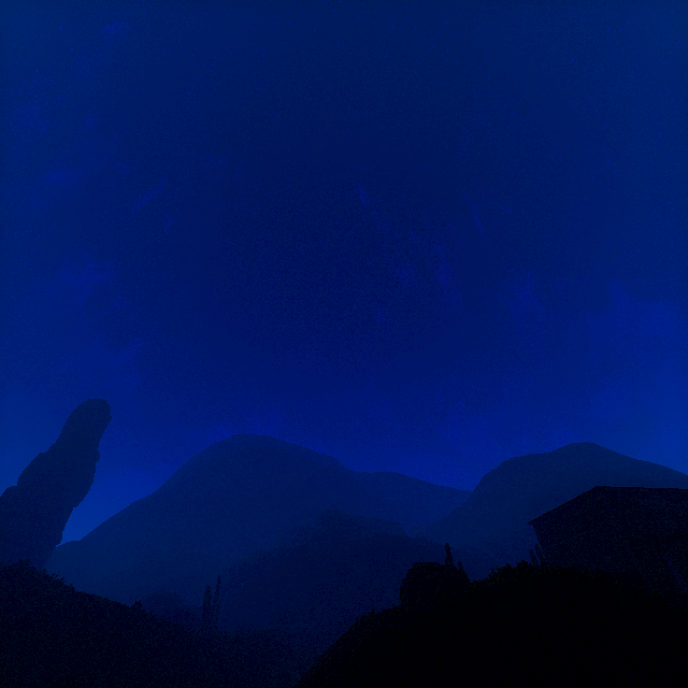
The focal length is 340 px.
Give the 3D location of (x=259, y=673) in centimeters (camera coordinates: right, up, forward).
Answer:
(-673, -2629, 2745)

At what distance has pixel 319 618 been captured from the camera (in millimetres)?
39688

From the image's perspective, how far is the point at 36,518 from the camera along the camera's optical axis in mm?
48656

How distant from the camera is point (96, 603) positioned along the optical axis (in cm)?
2489

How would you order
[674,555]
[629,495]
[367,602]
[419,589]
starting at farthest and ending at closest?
1. [367,602]
2. [629,495]
3. [674,555]
4. [419,589]

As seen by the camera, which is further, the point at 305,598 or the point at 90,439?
the point at 90,439

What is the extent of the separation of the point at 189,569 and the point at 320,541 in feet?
78.6

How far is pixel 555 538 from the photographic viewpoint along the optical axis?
88.4 feet

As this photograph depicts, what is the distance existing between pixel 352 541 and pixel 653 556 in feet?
130

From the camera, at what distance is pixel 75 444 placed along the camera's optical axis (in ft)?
189

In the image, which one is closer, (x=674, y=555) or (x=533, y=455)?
(x=674, y=555)

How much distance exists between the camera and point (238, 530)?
79062 mm

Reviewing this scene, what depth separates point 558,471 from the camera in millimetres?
62125

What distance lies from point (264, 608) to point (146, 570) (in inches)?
1026

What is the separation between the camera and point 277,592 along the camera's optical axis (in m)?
46.2

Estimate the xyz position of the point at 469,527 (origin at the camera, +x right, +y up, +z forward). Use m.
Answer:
(23.37, -34.20, 64.19)

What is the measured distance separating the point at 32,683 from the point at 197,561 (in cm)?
4815

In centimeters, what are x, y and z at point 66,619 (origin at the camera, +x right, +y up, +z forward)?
(-1781, -1767, 2205)

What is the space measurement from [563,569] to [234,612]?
48759mm

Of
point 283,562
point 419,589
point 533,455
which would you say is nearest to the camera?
point 419,589

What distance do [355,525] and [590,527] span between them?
143 ft

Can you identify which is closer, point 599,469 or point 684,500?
point 684,500

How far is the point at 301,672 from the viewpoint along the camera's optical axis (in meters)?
29.4
